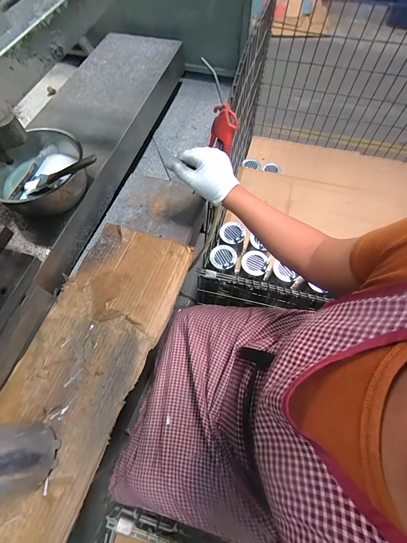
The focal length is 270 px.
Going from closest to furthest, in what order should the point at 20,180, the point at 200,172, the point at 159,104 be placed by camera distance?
the point at 200,172, the point at 20,180, the point at 159,104

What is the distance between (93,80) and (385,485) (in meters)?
0.984

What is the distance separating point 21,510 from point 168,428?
0.271 m

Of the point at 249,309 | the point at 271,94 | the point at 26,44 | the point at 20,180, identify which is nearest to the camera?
the point at 26,44

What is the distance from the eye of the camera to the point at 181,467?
0.527 m

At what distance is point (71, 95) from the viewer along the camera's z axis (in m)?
0.708

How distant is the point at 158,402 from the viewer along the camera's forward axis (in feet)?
2.037

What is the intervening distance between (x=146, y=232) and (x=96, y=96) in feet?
1.445

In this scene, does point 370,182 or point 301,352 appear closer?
point 301,352

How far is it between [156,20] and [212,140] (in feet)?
1.991

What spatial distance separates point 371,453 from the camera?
0.682 ft

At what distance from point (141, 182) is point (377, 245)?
0.520 meters

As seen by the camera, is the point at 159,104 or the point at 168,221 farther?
the point at 159,104

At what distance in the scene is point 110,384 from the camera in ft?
1.434

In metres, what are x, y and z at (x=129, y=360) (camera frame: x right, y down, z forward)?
(-0.126, 0.153, 0.454)

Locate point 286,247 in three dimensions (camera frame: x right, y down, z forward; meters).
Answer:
(0.149, -0.043, 0.476)

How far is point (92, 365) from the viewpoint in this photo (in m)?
0.453

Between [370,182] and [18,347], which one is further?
[370,182]

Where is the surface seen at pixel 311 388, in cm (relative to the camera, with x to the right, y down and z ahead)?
(11.4, 12.3, 27.9)

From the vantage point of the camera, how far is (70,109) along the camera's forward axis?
0.685 m

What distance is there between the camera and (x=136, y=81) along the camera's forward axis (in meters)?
0.743

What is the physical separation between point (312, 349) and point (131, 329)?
1.004ft

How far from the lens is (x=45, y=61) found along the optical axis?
1.013 ft
